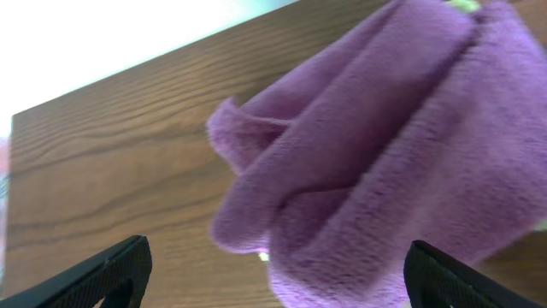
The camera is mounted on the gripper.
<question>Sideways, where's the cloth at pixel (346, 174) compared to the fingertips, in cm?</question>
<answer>3.3 cm right</answer>
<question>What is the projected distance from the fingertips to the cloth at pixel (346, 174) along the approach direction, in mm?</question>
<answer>40 mm</answer>
